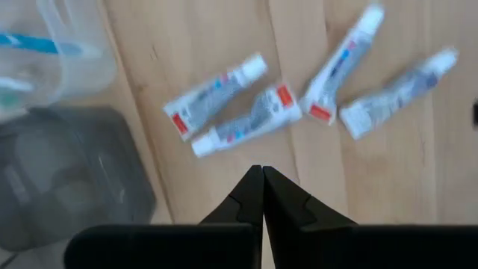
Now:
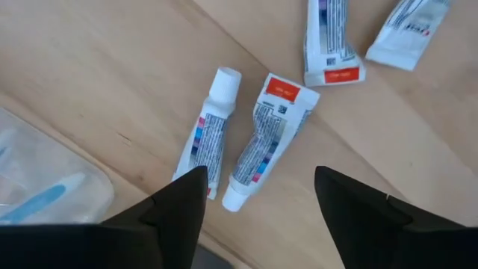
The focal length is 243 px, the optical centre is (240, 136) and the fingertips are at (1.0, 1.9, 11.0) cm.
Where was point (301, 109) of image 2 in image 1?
[286, 117]
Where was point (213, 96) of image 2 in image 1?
[245, 68]
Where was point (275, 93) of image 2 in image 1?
[279, 95]
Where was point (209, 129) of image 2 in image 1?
[227, 87]
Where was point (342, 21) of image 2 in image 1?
[341, 83]
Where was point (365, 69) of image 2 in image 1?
[334, 119]
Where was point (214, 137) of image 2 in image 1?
[224, 95]
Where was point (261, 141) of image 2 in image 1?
[251, 119]
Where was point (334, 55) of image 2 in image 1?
[325, 98]
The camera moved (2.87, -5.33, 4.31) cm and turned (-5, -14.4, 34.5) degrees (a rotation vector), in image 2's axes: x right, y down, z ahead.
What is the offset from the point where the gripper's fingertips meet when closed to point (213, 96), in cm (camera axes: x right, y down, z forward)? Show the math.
Same point in image 1: (245, 68)
Lens distortion: small
Without the rotation = (245, 68) rotated by (5, 14.4, -34.5) degrees = (256, 36)
Disparity in y = 36 − 96 = -60 px
Pixels from centre = 36 − 136 = -100 px
Depth = (focal length × move down − pixels from centre × move ahead) / disparity = (243 × (-5.33) − (-100) × 4.31) / (-60) = (-1295.19 − (-431)) / (-60) = -864.19 / (-60) = 14.4 cm
Right of the camera = (x − centre x) × depth / focal length = (213 − 240) × 14.4 / 243 = -1.6 cm
Down from the camera = (y − centre y) × depth / focal length = (96 − 136) × 14.4 / 243 = -2.4 cm
Offset = (right, down, depth) − fingertips = (-1.6, -2.4, 14.4) − (1.0, 1.9, 11.0) = (-2.6, -4.3, 3.4) cm
Would closing now pinch that exact spot? no
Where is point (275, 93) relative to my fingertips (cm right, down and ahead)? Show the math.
Same point in image 1: (279, 95)
Lens distortion: small
Without the rotation = (279, 95) rotated by (5, 14.4, -34.5) degrees = (303, 36)
Disparity in y = 36 − 93 = -57 px
Pixels from centre = 36 − 136 = -100 px
Depth = (focal length × move down − pixels from centre × move ahead) / disparity = (243 × (-5.33) − (-100) × 4.31) / (-57) = (-1295.19 − (-431)) / (-57) = -864.19 / (-57) = 15.2 cm
Right of the camera = (x − centre x) × depth / focal length = (275 − 240) × 15.2 / 243 = 2.2 cm
Down from the camera = (y − centre y) × depth / focal length = (93 − 136) × 15.2 / 243 = -2.7 cm
Offset = (right, down, depth) − fingertips = (2.2, -2.7, 15.2) − (1.0, 1.9, 11.0) = (1.2, -4.6, 4.2) cm
Would closing now pinch that exact spot? no
